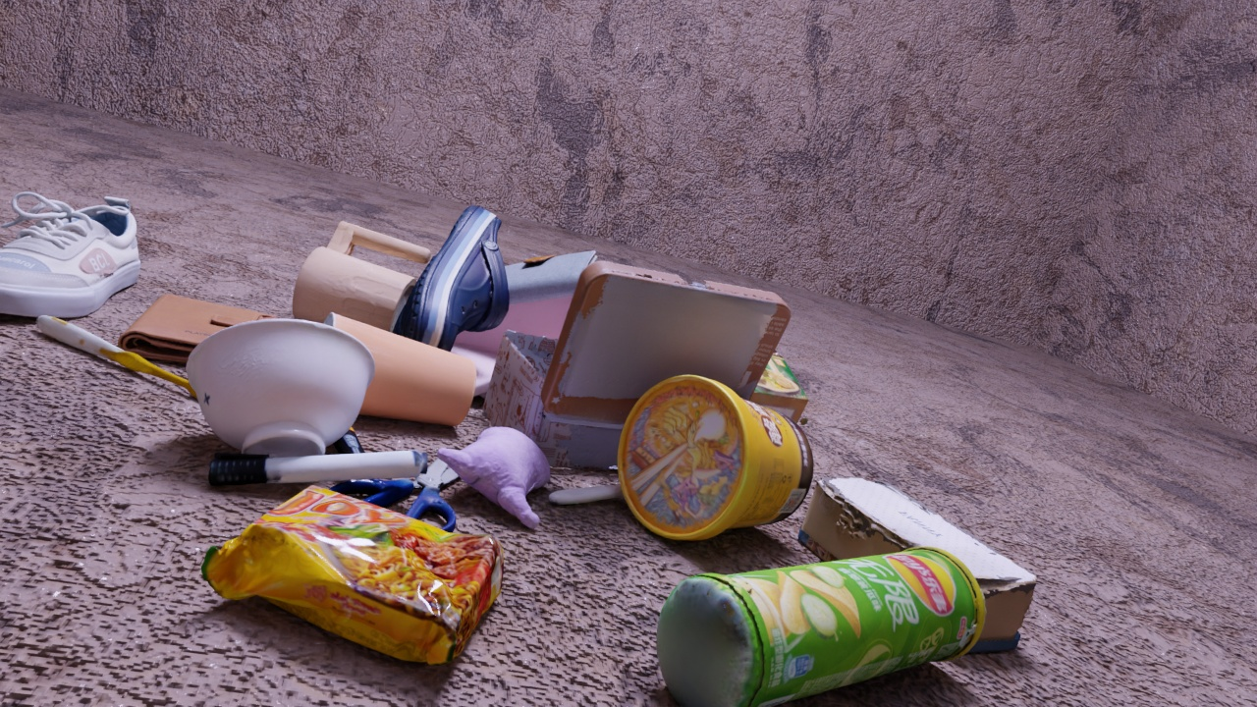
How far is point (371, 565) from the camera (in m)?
0.441
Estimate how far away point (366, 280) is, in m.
0.905
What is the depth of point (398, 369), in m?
0.696
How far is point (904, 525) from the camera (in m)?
0.637
